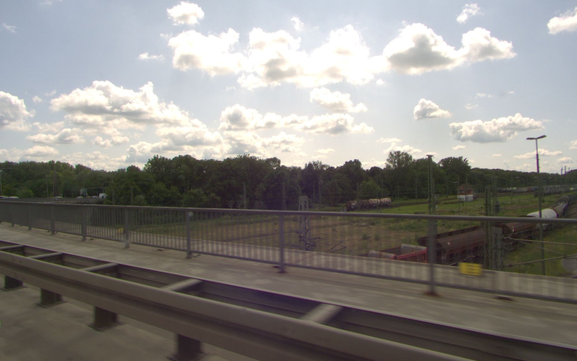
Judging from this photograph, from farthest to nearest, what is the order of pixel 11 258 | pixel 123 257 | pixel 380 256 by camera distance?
pixel 380 256
pixel 123 257
pixel 11 258

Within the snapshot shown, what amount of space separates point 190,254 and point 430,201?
5327 centimetres

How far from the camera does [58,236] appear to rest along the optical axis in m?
10.3

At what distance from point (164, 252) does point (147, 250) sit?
583 millimetres

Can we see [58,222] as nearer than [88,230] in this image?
No

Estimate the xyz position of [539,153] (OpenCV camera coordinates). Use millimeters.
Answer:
(17051, -1747, 22311)

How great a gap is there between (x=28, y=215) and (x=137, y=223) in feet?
25.5

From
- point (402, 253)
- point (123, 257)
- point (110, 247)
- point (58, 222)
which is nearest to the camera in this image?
point (123, 257)

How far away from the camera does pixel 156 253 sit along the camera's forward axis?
725 centimetres

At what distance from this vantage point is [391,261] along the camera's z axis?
2965 cm

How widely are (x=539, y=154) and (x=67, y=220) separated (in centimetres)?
2688

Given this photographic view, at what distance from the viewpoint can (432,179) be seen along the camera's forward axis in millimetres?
53615

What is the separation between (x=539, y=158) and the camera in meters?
22.3

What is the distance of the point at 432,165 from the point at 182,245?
52915 mm

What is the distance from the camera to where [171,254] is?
284 inches

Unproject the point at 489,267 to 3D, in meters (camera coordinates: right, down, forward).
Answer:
(20.25, 8.46, 32.82)

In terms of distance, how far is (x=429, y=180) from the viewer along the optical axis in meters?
54.2

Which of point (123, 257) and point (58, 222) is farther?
point (58, 222)

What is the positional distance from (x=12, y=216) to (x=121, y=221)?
9.43m

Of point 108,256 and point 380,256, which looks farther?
point 380,256

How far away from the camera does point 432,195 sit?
5340 cm

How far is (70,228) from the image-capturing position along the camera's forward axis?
1011 centimetres

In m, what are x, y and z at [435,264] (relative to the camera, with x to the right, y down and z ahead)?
(15.67, 8.67, 34.72)
